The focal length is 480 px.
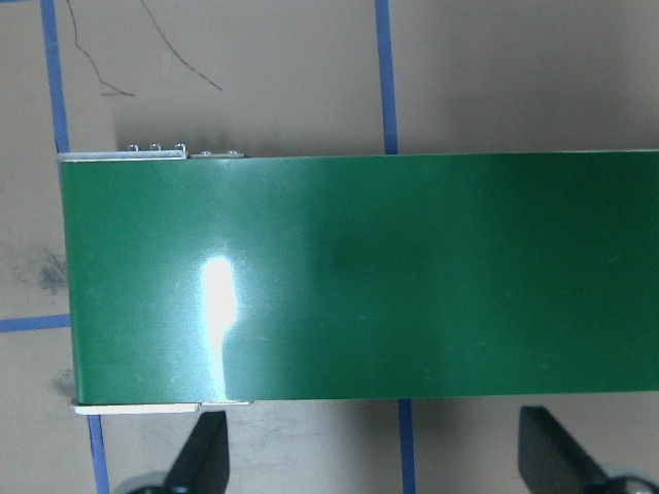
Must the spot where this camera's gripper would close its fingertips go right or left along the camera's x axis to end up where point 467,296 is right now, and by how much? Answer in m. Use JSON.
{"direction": "right", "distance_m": 0.074}

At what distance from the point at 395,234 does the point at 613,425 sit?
25.0cm

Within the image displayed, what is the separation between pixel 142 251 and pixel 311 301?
0.110m

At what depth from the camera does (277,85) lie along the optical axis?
35.4cm

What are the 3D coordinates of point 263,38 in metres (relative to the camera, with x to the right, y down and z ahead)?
(-0.052, -0.154, 0.352)

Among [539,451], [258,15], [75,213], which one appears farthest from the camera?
[258,15]

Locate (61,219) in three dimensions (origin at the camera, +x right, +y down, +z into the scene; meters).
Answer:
(-0.207, -0.020, 0.361)

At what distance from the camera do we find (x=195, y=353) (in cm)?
30.2

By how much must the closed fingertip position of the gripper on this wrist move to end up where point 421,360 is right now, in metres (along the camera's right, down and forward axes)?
(0.044, 0.015, 0.144)

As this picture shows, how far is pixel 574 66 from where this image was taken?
0.355m

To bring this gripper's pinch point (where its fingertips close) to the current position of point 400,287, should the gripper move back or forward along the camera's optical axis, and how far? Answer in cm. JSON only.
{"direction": "forward", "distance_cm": 14.3}

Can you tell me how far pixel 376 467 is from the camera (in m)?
0.379

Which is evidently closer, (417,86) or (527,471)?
(527,471)

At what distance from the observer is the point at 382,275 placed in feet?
0.992

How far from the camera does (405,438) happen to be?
37.7 cm

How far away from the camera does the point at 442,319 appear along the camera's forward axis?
0.998 feet

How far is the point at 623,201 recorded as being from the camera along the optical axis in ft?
0.990

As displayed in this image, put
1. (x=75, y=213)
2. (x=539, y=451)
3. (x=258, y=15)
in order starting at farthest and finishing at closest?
(x=258, y=15) > (x=75, y=213) > (x=539, y=451)

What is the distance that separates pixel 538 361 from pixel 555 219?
9.2 centimetres

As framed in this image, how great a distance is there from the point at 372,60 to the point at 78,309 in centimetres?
26.5

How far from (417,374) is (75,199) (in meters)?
0.239

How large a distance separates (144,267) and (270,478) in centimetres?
20.2

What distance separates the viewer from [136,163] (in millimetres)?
291

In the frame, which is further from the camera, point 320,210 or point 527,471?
point 320,210

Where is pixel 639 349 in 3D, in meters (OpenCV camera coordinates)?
(0.199, 0.067, 0.308)

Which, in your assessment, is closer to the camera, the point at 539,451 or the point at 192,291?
the point at 539,451

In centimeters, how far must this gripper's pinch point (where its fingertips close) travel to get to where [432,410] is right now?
23.6
